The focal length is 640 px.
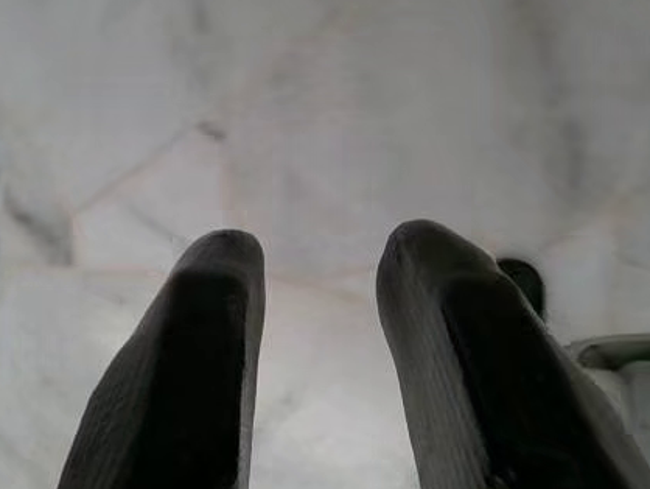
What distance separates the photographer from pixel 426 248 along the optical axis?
0.088m

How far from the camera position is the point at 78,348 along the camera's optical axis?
0.720 meters

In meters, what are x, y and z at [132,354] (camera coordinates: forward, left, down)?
(0.068, 0.021, 0.012)

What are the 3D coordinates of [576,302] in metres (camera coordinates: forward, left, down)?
(0.625, -0.240, 0.055)

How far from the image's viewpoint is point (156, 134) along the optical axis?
27.26 inches

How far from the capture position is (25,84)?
729 mm

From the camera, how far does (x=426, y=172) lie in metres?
0.640

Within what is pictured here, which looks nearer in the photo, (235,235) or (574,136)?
(235,235)

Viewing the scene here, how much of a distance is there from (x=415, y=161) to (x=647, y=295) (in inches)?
9.82

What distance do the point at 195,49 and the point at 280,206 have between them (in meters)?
0.198

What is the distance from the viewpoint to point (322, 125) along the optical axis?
65.6 cm

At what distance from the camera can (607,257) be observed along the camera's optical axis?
0.618 metres

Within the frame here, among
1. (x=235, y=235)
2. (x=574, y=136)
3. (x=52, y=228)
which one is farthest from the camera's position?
(x=52, y=228)

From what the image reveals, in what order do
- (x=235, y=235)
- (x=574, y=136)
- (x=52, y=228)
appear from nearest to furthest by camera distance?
(x=235, y=235) → (x=574, y=136) → (x=52, y=228)

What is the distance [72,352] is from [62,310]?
0.165ft

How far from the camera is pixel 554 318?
62.9 centimetres

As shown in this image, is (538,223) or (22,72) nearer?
(538,223)

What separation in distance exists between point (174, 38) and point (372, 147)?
0.253 metres

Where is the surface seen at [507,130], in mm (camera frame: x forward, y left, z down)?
(624, -178, -112)

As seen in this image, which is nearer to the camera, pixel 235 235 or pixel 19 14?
pixel 235 235

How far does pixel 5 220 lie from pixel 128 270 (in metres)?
0.173

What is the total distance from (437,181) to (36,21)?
1.712 feet

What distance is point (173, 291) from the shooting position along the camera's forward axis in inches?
3.00
